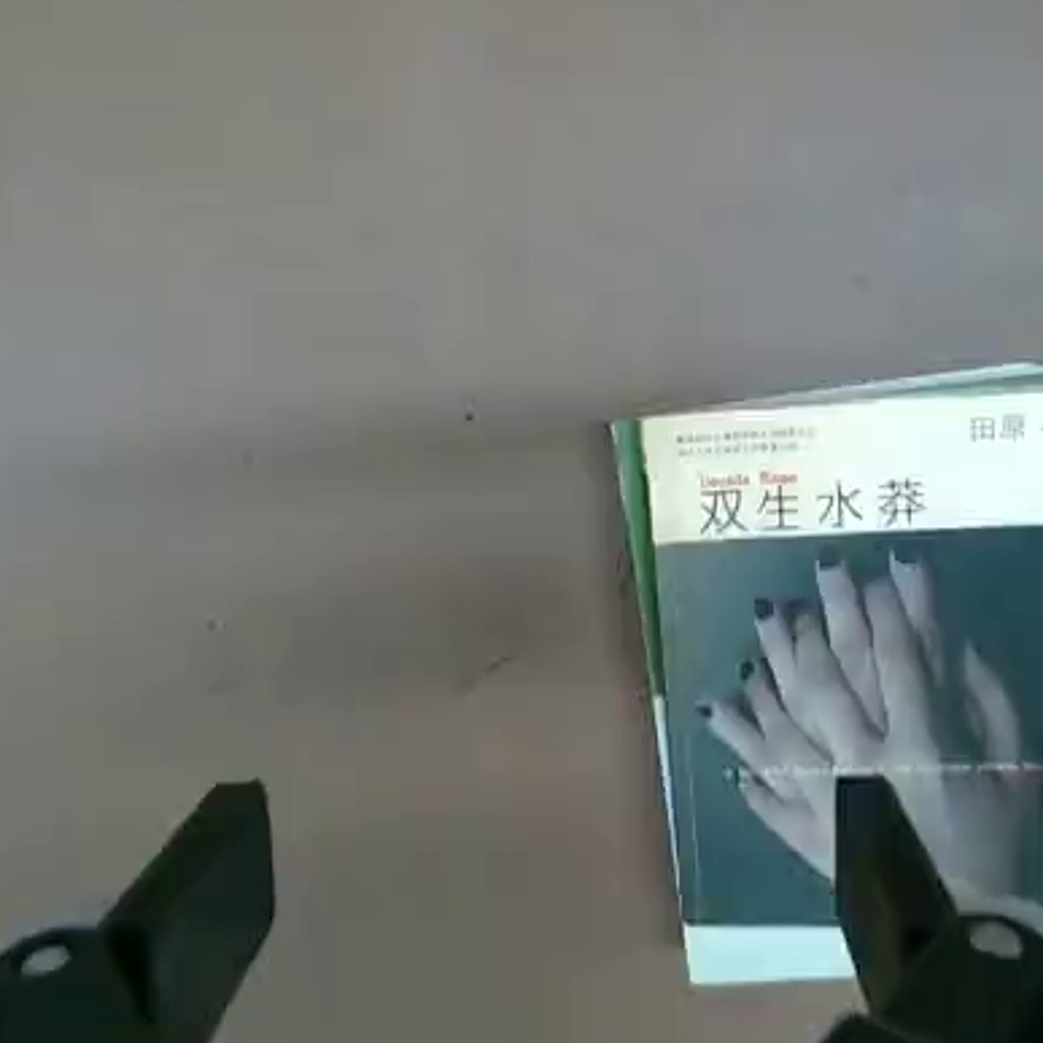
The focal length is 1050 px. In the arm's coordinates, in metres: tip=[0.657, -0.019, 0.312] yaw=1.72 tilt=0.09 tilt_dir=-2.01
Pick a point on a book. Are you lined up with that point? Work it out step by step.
Book: at (863, 556)
Where the gripper would land: (649, 522)
Offset right in the image ≈ 0.082 m
Offset up in the image ≈ -0.013 m
Image right, in the arm's axes = (cos(yaw), sin(yaw)) = (cos(1.72), sin(1.72)) = (-0.149, 0.989)
Image up, in the arm's axes = (-sin(yaw), cos(yaw)) = (-0.989, -0.149)
Move = offset right · image right + offset up · image up = 0.082 · (-0.149, 0.989) + (-0.013) · (-0.989, -0.149) = (0.001, 0.083) m
Target = tip + move = (0.657, -0.019) + (0.001, 0.083) = (0.658, 0.064) m
Length of the move = √(0.001² + 0.083²) = 0.083 m
Lined up (within 0.02 m)? 0.083 ≥ 0.02, so no
